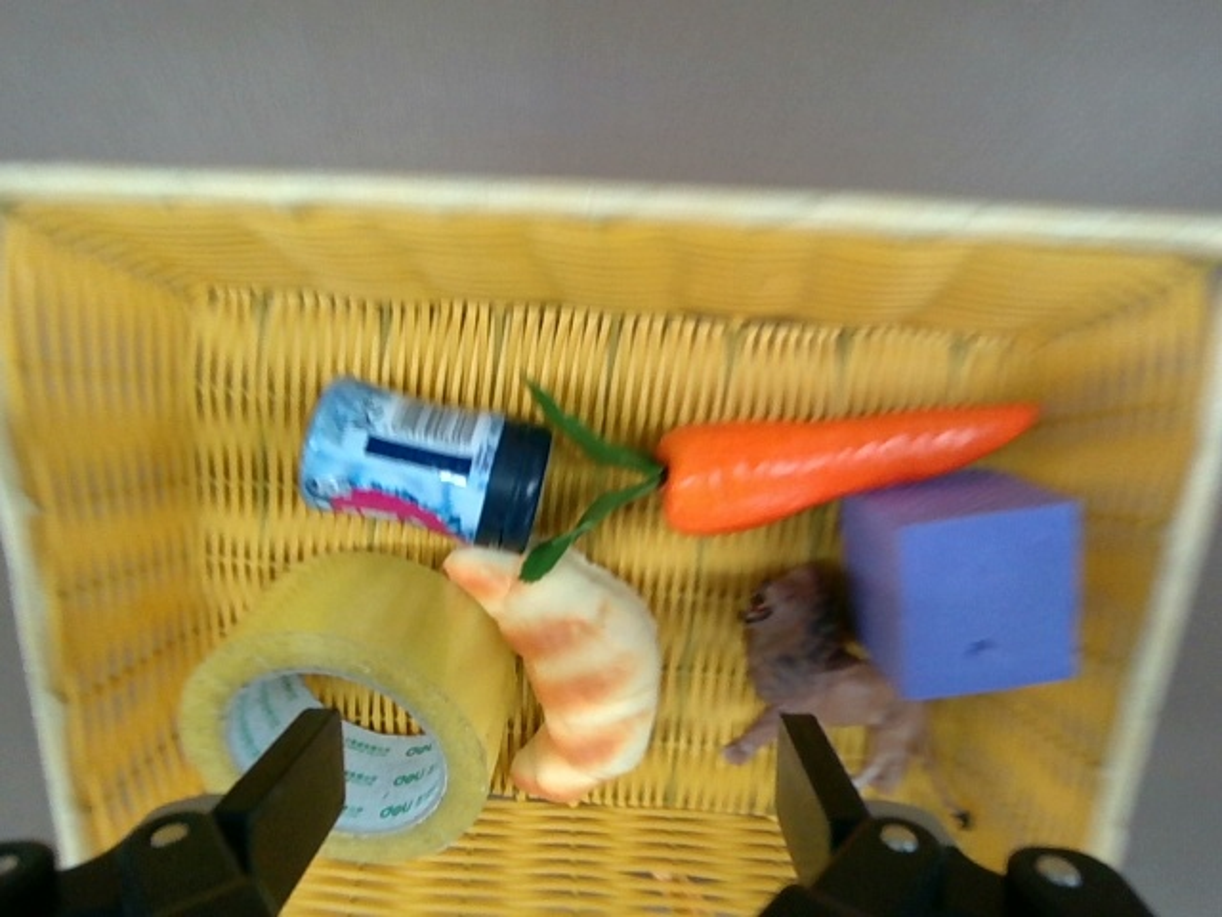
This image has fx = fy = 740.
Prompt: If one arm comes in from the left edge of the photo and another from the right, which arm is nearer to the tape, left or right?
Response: Left

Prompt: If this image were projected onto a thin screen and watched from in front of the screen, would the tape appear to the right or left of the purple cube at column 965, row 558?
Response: Left

